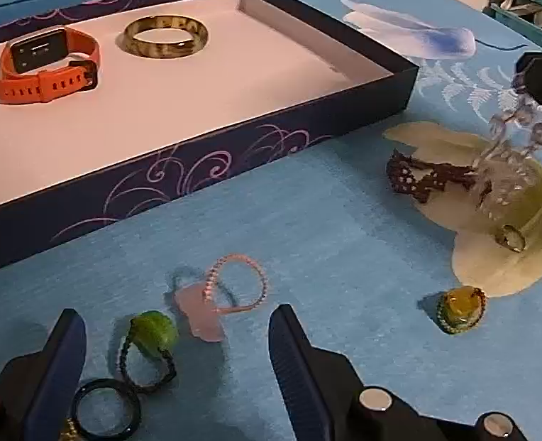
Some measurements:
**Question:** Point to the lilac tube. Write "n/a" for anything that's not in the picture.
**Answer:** n/a

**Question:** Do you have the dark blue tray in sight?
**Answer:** Yes.

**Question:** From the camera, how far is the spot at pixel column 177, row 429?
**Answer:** About 0.122 m.

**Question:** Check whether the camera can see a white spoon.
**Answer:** No.

